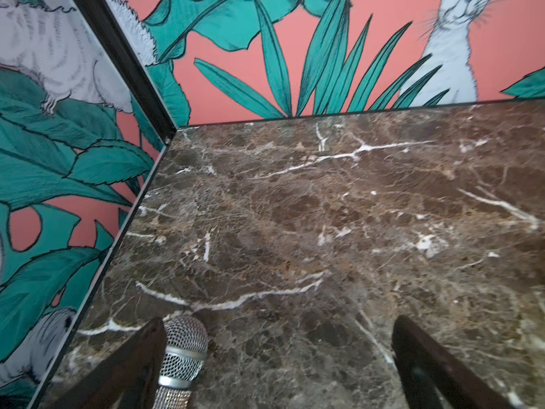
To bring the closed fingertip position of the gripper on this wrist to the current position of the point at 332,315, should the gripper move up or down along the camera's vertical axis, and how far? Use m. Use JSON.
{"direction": "down", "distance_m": 0.057}

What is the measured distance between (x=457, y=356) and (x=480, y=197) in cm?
18.1

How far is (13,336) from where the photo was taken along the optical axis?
0.266 meters

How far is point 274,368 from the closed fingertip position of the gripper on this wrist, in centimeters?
15.7

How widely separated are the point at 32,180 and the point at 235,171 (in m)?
0.248

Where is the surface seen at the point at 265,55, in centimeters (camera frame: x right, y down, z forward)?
(-1.1, -23.9, 38.6)

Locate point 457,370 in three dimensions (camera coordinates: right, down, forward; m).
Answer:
(0.053, 0.044, 0.064)

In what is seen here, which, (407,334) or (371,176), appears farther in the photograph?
(371,176)

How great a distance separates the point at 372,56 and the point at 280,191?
26.4cm

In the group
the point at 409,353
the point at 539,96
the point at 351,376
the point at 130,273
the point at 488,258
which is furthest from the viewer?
the point at 539,96

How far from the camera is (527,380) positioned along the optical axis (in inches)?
7.24

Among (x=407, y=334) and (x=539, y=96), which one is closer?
(x=407, y=334)

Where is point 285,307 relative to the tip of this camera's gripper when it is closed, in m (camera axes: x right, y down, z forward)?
(0.012, 0.054, 0.153)

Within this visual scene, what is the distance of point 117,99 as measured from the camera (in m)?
0.410

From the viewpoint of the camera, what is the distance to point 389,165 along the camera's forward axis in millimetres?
330

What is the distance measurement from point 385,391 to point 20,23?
1.726 feet

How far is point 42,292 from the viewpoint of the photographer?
0.294 meters

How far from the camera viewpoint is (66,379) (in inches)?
9.74

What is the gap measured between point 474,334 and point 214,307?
25.6cm

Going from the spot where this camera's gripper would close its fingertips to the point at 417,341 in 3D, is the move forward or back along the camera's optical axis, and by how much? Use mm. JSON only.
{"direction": "back", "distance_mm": 17}

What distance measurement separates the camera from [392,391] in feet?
0.640

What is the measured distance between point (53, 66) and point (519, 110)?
67.5cm

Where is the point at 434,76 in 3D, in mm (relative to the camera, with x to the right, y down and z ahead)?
(280, -206, 381)

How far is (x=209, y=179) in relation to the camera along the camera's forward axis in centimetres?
38.0

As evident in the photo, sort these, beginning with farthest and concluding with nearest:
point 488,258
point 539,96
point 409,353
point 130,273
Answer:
1. point 539,96
2. point 130,273
3. point 488,258
4. point 409,353

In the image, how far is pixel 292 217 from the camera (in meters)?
0.310

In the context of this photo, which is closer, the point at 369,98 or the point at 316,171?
the point at 316,171
